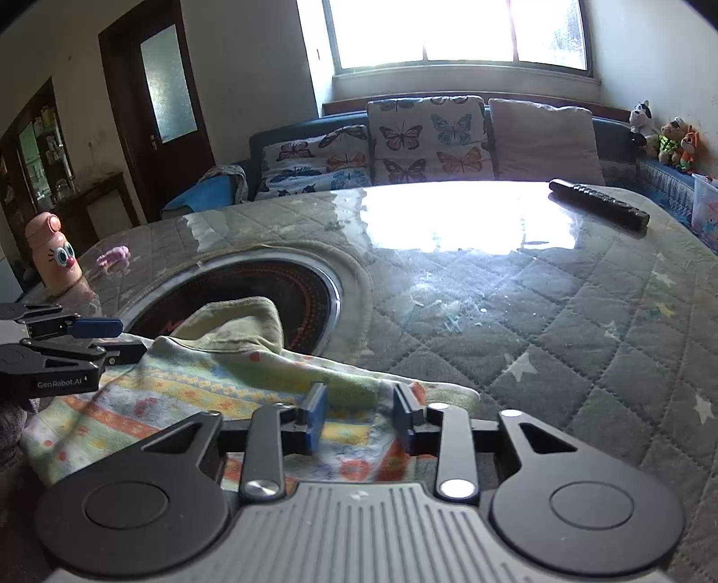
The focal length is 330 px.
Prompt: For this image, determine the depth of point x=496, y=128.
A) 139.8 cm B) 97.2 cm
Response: A) 139.8 cm

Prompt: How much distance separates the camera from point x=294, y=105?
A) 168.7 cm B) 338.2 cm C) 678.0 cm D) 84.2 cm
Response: A) 168.7 cm

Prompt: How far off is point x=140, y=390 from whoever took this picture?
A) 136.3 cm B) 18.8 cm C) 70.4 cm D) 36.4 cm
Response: B) 18.8 cm

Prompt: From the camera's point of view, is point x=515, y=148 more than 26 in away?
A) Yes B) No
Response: A) Yes

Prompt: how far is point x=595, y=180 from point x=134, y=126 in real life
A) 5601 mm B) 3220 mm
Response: B) 3220 mm

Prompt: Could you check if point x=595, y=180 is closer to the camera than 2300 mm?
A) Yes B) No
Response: A) Yes

